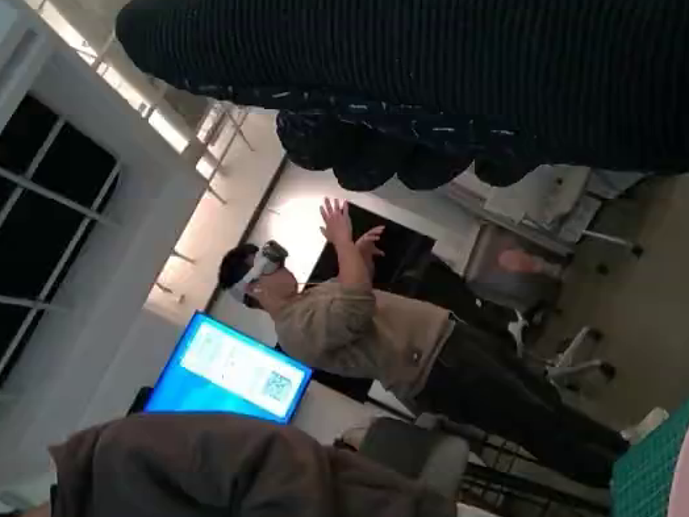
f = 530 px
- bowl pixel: bowl not visible
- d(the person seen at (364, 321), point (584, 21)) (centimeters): 131.2
